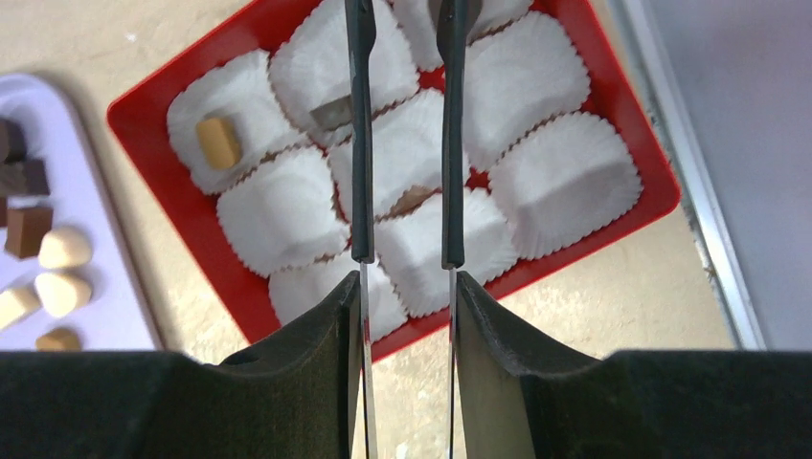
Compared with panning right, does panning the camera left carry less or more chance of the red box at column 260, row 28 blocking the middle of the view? more
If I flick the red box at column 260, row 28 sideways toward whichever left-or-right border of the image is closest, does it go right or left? left
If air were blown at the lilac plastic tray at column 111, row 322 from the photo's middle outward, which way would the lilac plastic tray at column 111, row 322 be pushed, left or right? left
